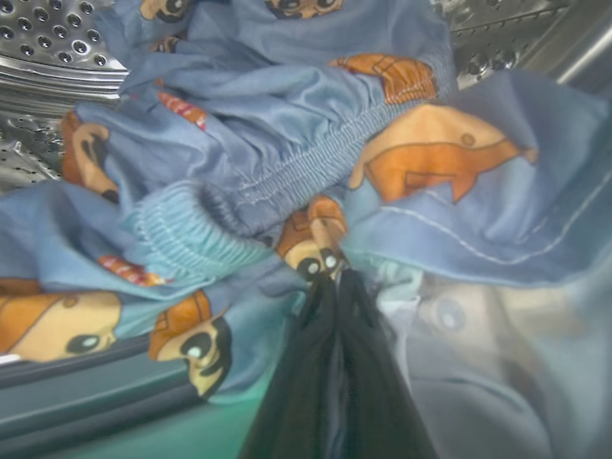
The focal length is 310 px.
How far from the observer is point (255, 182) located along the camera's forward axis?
0.352ft

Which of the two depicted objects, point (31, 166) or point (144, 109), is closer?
point (144, 109)

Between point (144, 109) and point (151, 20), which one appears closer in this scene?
point (144, 109)

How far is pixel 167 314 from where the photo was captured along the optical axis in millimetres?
106

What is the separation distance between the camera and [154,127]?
0.107m

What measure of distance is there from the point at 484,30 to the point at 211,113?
0.617ft

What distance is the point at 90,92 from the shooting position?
1.007 ft

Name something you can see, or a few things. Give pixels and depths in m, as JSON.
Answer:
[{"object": "steel drum", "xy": [14, 58], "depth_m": 0.276}, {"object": "blue cartoon-print clothes", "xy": [296, 128], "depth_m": 0.105}]

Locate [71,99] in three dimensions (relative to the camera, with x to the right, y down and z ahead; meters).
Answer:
(-0.212, -0.118, 0.299)

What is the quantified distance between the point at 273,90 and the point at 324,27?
0.055 m

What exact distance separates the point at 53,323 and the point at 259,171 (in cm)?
7.2

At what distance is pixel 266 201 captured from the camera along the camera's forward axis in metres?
0.107

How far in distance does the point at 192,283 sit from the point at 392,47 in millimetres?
128

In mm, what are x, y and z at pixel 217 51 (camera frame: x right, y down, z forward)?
(-41, -83, 149)

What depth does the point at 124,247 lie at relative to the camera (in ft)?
0.324

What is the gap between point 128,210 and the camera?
0.097m

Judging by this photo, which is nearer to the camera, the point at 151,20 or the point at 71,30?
the point at 151,20

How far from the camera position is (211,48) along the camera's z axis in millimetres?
151
